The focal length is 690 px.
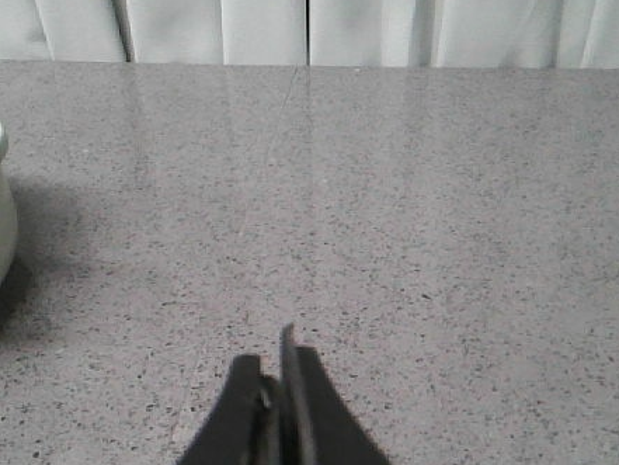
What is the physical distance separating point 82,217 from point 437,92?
0.349 m

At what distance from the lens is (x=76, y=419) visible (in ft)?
1.118

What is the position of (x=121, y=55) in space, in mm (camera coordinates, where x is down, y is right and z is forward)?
(-191, -203, 734)

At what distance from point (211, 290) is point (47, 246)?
0.127 meters

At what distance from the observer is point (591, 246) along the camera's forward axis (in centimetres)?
45.4

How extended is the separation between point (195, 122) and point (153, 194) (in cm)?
12.1

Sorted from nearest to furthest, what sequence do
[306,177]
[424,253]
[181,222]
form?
[424,253] < [181,222] < [306,177]

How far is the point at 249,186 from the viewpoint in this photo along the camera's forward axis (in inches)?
20.55

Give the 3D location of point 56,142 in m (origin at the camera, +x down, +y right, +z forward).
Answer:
(-0.078, -0.219, 0.587)

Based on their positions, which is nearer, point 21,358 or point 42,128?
point 21,358

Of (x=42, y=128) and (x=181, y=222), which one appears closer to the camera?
(x=181, y=222)

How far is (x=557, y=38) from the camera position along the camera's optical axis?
682 millimetres

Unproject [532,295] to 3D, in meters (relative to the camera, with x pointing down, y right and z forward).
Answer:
(0.037, 0.130, 0.416)

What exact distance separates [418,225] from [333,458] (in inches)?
15.82

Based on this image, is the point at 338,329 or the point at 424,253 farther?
the point at 424,253

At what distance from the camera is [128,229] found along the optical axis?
1.563 feet

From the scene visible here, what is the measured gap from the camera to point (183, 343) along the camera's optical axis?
0.384 m

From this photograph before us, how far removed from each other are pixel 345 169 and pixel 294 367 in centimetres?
43.9

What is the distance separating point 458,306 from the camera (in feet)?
1.339

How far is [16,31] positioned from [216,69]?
0.739ft

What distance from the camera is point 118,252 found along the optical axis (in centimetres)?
45.5

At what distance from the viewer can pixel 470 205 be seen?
1.627ft

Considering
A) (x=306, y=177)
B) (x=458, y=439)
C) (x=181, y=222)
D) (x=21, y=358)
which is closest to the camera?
(x=458, y=439)
